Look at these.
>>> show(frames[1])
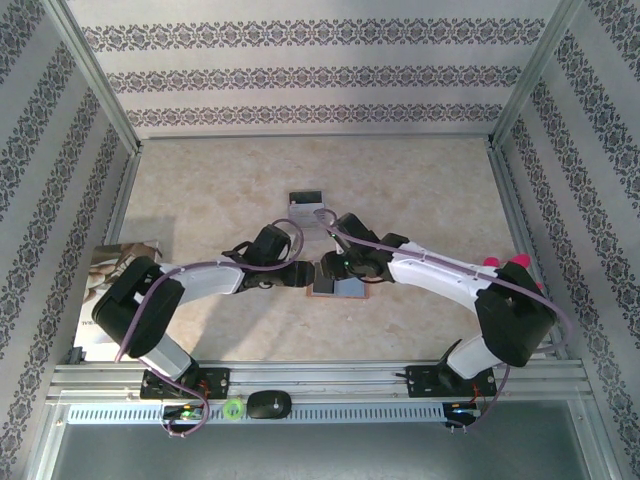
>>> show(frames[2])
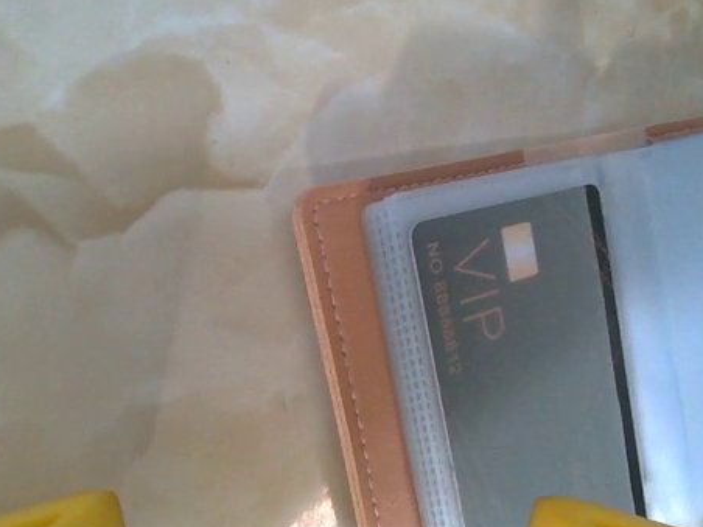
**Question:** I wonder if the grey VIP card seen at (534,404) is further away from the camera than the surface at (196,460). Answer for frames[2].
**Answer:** Yes.

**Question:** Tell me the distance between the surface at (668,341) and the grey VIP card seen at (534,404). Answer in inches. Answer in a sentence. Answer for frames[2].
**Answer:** My estimate is 1.7 in.

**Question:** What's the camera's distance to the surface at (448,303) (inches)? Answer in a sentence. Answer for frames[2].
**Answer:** Its depth is about 4.6 in.

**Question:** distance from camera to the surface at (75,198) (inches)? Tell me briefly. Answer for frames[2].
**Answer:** Depth: 3.8 in.

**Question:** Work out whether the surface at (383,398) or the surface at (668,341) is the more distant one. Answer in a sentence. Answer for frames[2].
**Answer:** I think the surface at (668,341).

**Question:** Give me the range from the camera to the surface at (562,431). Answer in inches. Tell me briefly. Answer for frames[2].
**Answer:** Maybe 5.2 in.

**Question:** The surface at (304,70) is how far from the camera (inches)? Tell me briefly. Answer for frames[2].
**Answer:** 4.6 in, roughly.

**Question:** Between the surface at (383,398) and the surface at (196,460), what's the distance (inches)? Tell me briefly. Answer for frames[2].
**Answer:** Close to 1.4 in.

